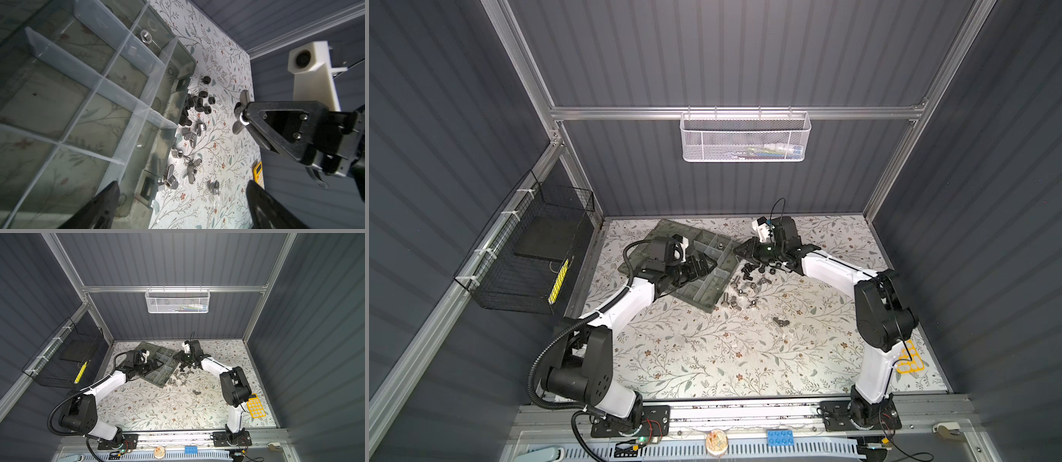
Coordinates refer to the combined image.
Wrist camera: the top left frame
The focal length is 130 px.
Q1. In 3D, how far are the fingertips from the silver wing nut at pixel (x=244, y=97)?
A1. 5.2 inches

